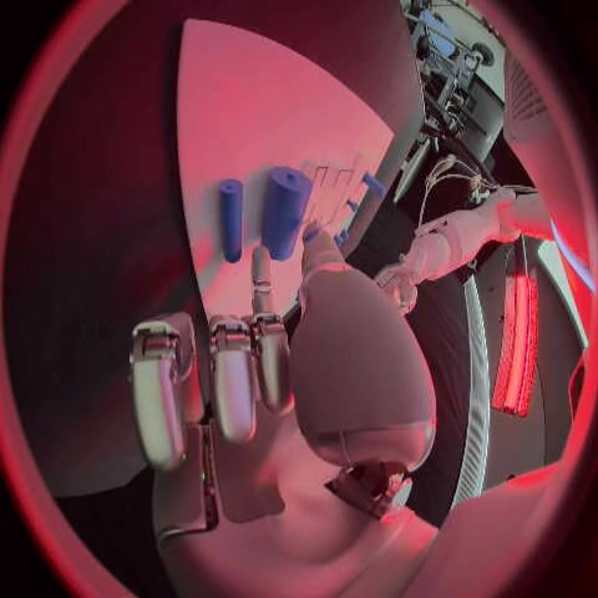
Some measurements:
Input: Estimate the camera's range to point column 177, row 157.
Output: 6 centimeters.
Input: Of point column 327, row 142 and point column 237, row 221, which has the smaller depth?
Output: Point column 237, row 221.
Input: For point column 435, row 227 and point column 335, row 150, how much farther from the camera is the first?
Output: 17 centimeters.
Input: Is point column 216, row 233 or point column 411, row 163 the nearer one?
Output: Point column 216, row 233.
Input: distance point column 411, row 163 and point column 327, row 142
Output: 171 centimeters.
